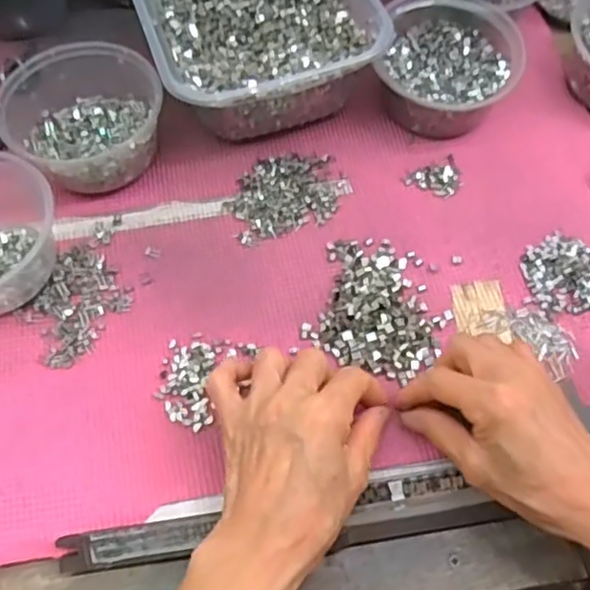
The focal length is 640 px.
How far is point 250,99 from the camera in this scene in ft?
1.516

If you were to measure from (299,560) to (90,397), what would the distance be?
7.17 inches

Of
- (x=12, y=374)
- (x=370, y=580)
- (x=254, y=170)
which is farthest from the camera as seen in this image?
(x=254, y=170)

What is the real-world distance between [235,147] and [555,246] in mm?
254

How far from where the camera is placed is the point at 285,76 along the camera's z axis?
469mm

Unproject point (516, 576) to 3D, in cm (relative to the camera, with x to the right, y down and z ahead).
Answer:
(12.9, 16.4, 36.7)

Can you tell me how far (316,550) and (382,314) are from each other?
0.164 m

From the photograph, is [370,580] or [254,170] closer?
[370,580]

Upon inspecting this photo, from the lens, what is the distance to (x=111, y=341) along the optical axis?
43.3 cm

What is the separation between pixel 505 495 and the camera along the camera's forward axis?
0.332 metres

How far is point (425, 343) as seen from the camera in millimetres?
421

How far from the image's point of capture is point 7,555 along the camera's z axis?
366 millimetres

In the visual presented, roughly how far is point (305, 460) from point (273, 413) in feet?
0.099

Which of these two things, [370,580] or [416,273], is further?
[416,273]

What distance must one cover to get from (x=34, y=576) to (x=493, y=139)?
0.443 meters

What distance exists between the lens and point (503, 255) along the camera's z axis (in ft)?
1.498

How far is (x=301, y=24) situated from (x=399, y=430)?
1.120 feet

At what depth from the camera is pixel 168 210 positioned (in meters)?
0.485

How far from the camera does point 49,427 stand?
40.6 centimetres

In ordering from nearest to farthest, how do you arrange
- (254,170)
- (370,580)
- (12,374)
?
(370,580)
(12,374)
(254,170)

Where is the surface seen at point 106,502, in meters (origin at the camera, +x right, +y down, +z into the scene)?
(-0.111, 0.123, 0.383)

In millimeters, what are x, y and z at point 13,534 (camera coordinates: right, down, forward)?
(-161, 137, 372)

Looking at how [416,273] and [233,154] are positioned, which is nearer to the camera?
[416,273]
